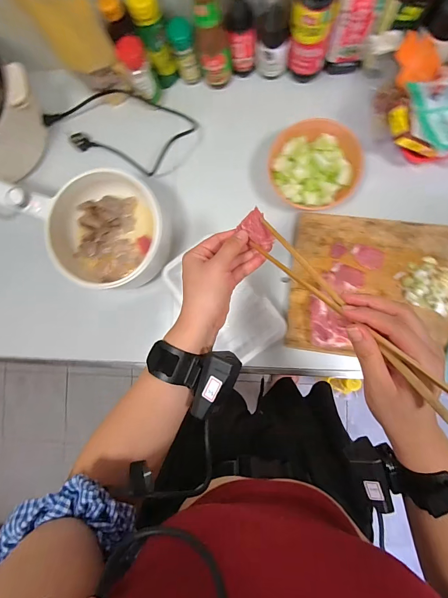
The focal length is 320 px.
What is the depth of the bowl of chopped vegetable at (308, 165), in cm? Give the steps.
Opposite edges: (267, 164), (364, 164)
Actual span ≈ 16.2 cm
Span in pixels = 364 - 267 = 97 px
Distance = focal length * actual span / span in pixels = 320 * 16.2 / 97 = 53.4 cm
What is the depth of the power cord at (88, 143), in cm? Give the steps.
Opposite edges: (42, 115), (159, 167)
Actual span ≈ 24.2 cm
Span in pixels = sqrt((159 - 42)^2 + (167 - 115)^2) = 128 px
Distance = focal length * actual span / span in pixels = 320 * 24.2 / 128 = 60.5 cm
